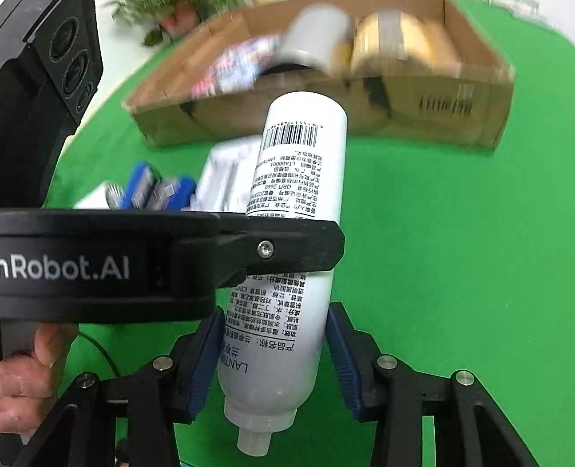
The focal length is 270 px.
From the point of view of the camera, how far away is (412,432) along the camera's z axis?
1.83 inches

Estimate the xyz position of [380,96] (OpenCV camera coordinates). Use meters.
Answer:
(0.073, -0.106, 0.185)

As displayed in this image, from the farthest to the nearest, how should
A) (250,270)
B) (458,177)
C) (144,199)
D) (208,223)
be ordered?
(144,199)
(458,177)
(250,270)
(208,223)

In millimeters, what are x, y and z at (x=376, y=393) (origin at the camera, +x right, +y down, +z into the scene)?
(26, 46, 66)

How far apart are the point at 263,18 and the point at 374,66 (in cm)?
41.5

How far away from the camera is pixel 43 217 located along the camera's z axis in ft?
0.11

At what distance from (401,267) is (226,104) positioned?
20.8cm

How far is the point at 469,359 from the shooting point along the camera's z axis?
128 millimetres

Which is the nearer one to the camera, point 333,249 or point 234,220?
point 234,220

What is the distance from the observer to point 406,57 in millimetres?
152

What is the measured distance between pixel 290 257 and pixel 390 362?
0.156 ft

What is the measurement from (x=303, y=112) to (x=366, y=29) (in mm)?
148

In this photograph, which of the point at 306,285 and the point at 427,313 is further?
the point at 427,313

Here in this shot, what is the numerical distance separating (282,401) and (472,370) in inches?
4.74

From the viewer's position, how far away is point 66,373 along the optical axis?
0.20 meters

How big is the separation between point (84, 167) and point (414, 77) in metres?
0.57

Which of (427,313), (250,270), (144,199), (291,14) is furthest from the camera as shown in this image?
(291,14)

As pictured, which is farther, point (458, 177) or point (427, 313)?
point (458, 177)

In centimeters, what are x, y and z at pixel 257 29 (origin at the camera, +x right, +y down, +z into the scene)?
(-5.5, -41.8, 44.5)

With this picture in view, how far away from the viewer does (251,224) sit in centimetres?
8.1

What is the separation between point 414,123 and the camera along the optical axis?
19.7 centimetres

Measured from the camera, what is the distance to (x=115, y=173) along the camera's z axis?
1.153 feet

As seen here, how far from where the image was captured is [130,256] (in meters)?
0.05
